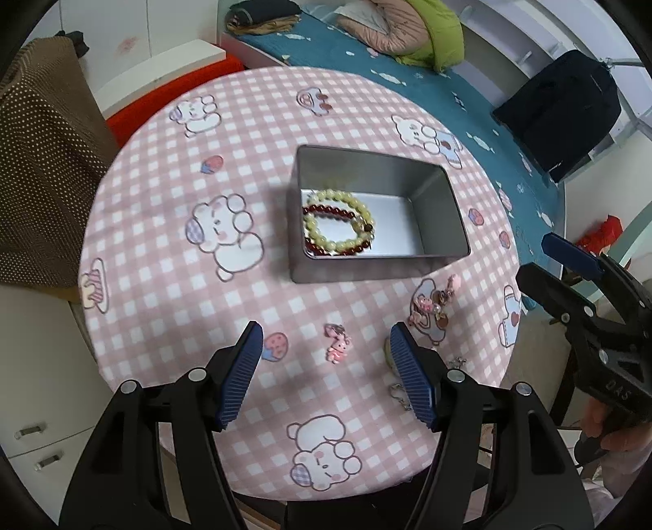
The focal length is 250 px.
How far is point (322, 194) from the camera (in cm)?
23.5
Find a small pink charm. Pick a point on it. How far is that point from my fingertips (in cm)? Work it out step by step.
Where the fingertips would meet: at (326, 327), depth ≈ 13.1 cm
Small pink charm: at (336, 352), depth ≈ 20.1 cm
Ahead = object depth - fingertip depth = 20.1 - 13.1 = 7.0 cm
Right of the fingertips ≈ 0.9 cm
Down from the fingertips ≈ 4.1 cm
Straight-line distance = √(ahead² + right² + down²) = √(7.0² + 0.9² + 4.1²) = 8.2 cm
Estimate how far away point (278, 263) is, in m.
0.214
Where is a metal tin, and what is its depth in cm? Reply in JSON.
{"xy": [408, 195], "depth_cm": 26.7}
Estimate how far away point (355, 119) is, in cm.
29.6
